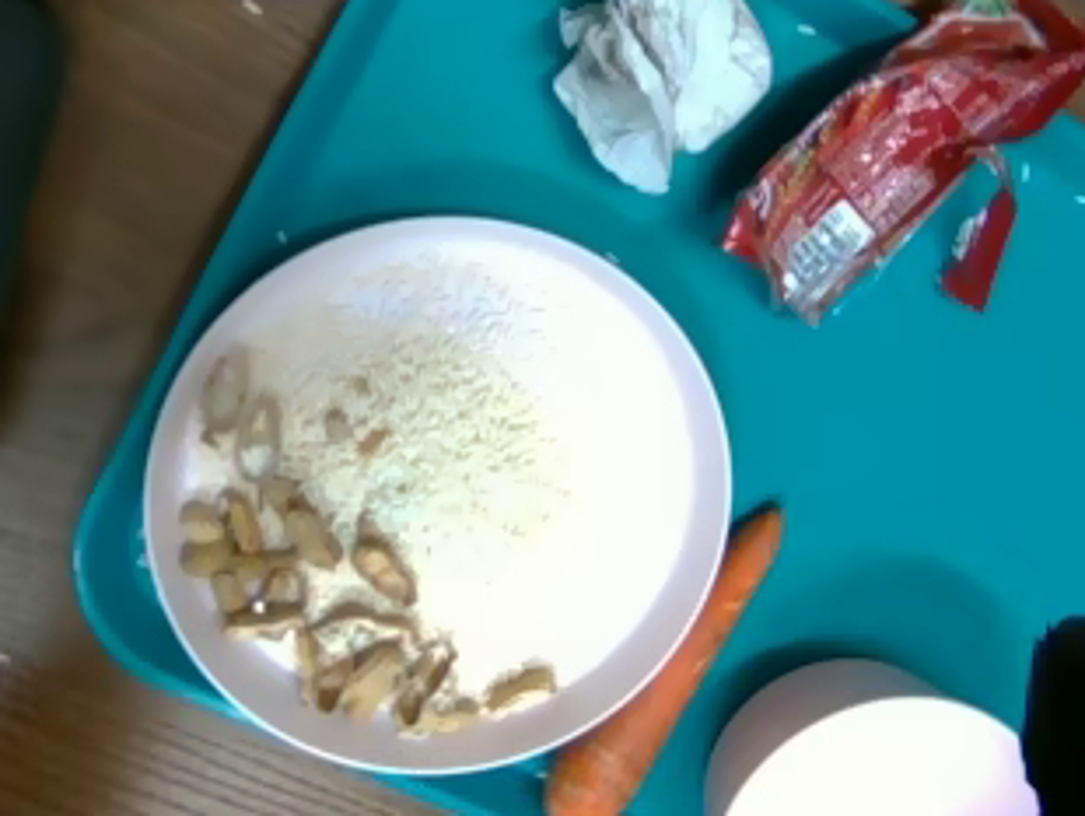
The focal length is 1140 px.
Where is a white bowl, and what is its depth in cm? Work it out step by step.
Location: (614, 362)
Endpoints: (148, 495), (729, 495)
Apparent size = 729 - 148 = 581 px
Physical size ~ 18.6 cm
Distance from the camera = focal length * physical size / apparent size = 1140 * 18.6 / 581 = 36.5 cm
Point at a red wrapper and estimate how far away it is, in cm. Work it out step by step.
Location: (971, 82)
Endpoints: (800, 311), (1084, 26)
Apparent size = sqrt((1084 - 800)**2 + (311 - 26)**2) = 402 px
Physical size ~ 12.1 cm
Distance from the camera = focal length * physical size / apparent size = 1140 * 12.1 / 402 = 34.3 cm
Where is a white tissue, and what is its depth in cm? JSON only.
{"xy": [663, 82], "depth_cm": 32.7}
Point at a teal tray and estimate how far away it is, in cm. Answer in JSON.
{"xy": [981, 446], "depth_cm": 40.2}
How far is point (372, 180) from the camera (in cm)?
35.8
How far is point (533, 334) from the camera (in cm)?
36.6
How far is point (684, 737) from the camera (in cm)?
40.5
